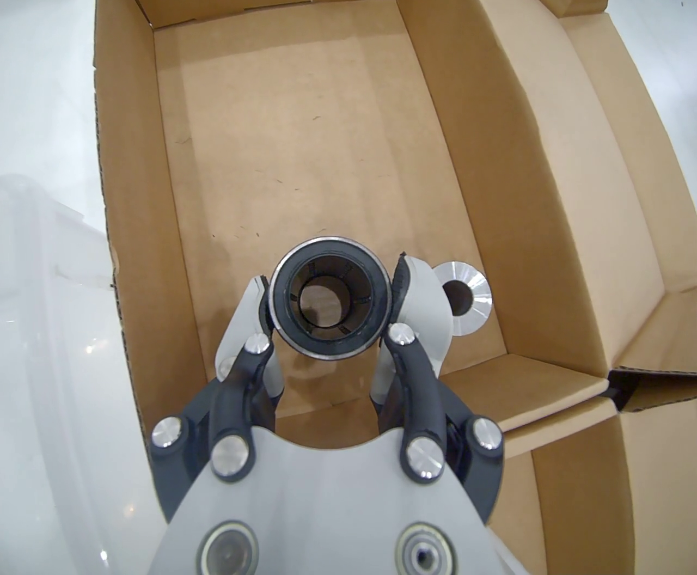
The 3D distance between the black bearing sleeve near <331, 343> and the point at <264, 66> comes to 212 mm.
Looking at the point at <394, 352> and the point at <289, 212>, the camera sits closer to the point at <394, 352>.
The distance from the point at <289, 212> to the point at <394, 352> is 130 mm.
The range from the camera to the black bearing sleeve near <331, 343> is 104 mm.
The point at <229, 108> sits 186 mm from the camera.
Straight-line distance, the point at <229, 108> to the point at <478, 436>: 235 mm.
From the viewpoint, the point at <264, 66> is farther than the point at <239, 395> by approximately 120 mm.
Of the point at <536, 479> and the point at <478, 436>, the one with the larger depth is the point at <536, 479>.
